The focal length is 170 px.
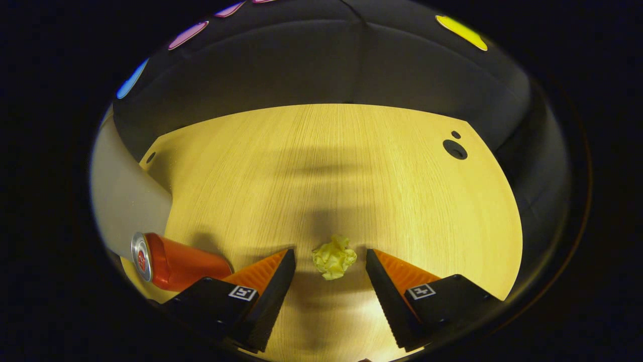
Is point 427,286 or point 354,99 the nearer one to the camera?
point 427,286

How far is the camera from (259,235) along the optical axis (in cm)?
16.3

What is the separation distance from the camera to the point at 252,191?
196 mm

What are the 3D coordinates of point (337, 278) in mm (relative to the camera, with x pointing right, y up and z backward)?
(14, -106, -135)

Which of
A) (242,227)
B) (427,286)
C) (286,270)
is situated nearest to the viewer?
(427,286)

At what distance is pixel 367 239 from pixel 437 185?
140 mm

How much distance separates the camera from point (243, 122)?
29.5cm

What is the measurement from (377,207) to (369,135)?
143mm

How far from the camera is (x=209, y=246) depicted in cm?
15.1

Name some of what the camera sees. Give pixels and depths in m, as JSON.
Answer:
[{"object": "crumpled yellow paper ball", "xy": [334, 257], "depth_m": 0.136}]

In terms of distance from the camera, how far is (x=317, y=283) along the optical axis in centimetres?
13.2

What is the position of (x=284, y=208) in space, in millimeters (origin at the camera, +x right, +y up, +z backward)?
(-45, -30, -181)

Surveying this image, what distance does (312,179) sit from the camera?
0.666 ft

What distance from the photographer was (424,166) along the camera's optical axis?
21.0 cm

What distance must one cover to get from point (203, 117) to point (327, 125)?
0.365 metres

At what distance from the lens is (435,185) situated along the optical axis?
191 mm

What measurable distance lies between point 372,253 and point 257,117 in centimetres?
35.0

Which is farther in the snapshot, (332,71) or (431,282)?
(332,71)
